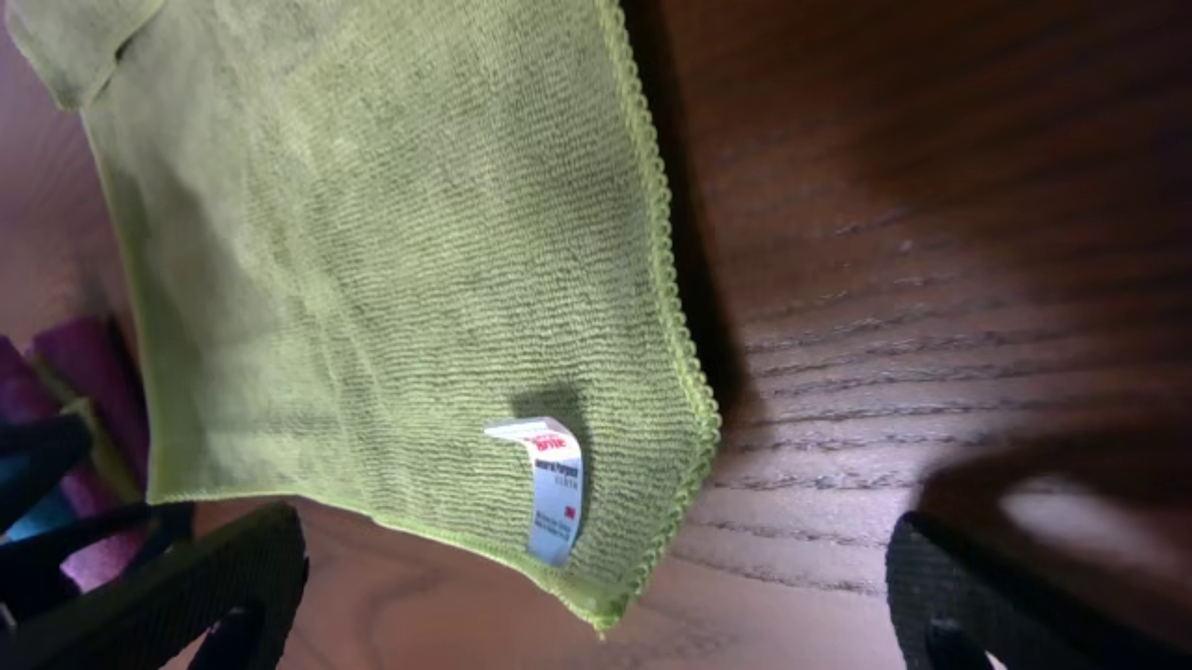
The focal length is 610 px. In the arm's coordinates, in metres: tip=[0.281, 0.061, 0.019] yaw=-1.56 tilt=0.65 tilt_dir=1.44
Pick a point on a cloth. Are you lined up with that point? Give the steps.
Cloth: pixel (382, 175)
Going straight down, the gripper lands at: (670, 483)
Error right in the image ≈ -0.094 m
Error up in the image ≈ 0.050 m
Image right, in the arm's axes = (cos(yaw), sin(yaw)) = (cos(-1.56), sin(-1.56)) = (0.011, -1.000)
Image up, in the arm's axes = (-sin(yaw), cos(yaw)) = (1.000, 0.011)
Move = error right · image right + error up · image up = -0.094 · (0.011, -1.000) + 0.050 · (1.000, 0.011) = (0.049, 0.095) m
Goal = tip + move = (0.281, 0.061) + (0.049, 0.095) = (0.330, 0.156) m
Distance to move = √(0.049² + 0.095²) = 0.107 m
Lined up (within 0.02 m)? 0.107 ≥ 0.02, so no
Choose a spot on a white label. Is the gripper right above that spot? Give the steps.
White label: pixel (544, 436)
Going straight down, the gripper lands at: (670, 483)
Error right in the image ≈ -0.036 m
Error up in the image ≈ -0.006 m (measured parallel to the ground, though from here the point appears above the landing spot)
Image right, in the arm's axes = (cos(yaw), sin(yaw)) = (cos(-1.56), sin(-1.56)) = (0.011, -1.000)
Image up, in the arm's axes = (-sin(yaw), cos(yaw)) = (1.000, 0.011)
Move = error right · image right + error up · image up = -0.036 · (0.011, -1.000) + (-0.006) · (1.000, 0.011) = (-0.006, 0.036) m
Goal = tip + move = (0.281, 0.061) + (-0.006, 0.036) = (0.275, 0.097) m
Distance to move = √((-0.006)² + 0.036²) = 0.036 m
Lined up (within 0.02 m)? 0.036 ≥ 0.02, so no
